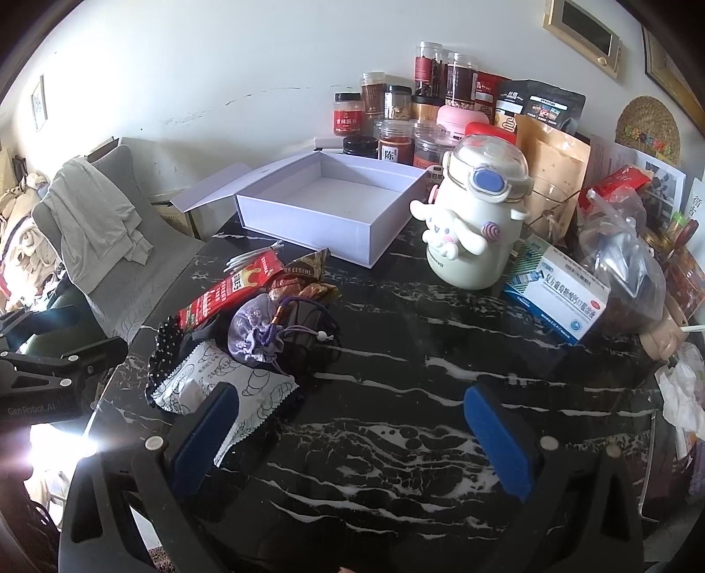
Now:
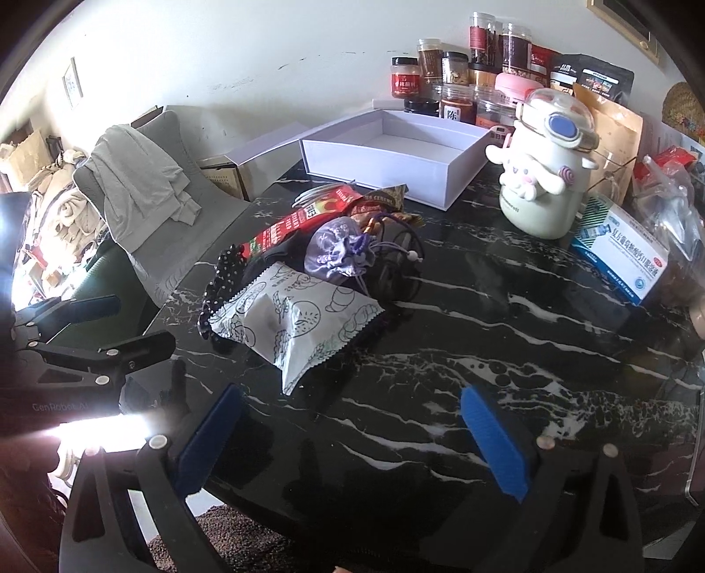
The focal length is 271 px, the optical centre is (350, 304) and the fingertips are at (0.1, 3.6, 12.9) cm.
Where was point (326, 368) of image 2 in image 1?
[251, 439]
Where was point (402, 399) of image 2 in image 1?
[318, 464]
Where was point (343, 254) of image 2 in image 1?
[253, 346]
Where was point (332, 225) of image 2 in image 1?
[247, 310]
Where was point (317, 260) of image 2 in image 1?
[236, 344]
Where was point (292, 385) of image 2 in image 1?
[221, 457]
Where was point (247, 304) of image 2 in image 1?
[180, 386]
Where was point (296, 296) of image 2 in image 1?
[217, 383]
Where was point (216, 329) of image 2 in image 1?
[159, 403]
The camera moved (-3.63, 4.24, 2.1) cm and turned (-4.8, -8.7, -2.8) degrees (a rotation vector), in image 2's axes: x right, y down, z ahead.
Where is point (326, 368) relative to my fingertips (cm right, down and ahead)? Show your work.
Same point in image 1: (251, 439)
Lens distortion: too large to triangulate
Estimated depth ≈ 19.0 cm
Right of the camera = (x − centre x) × depth ÷ focal length = (326 − 350) × 19.0 ÷ 271 = -1.7 cm
Down from the camera = (y − centre y) × depth ÷ focal length = (368 − 304) × 19.0 ÷ 271 = 4.5 cm
From the fingertips = (right, down, depth) − fingertips = (-1.7, 4.5, 19.0) − (0.1, 3.6, 12.9) = (-1.8, 0.9, 6.1) cm
Between the fingers? no
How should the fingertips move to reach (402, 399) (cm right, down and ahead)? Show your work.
Same point in image 1: (318, 464)
Lens distortion: too large to triangulate
Estimated depth ≈ 17.1 cm
Right of the camera ≈ 3.5 cm
Down from the camera ≈ 6.3 cm
From the fingertips = (right, down, depth) − fingertips = (3.5, 6.3, 17.1) − (0.1, 3.6, 12.9) = (3.4, 2.7, 4.2) cm
Between the fingers? no
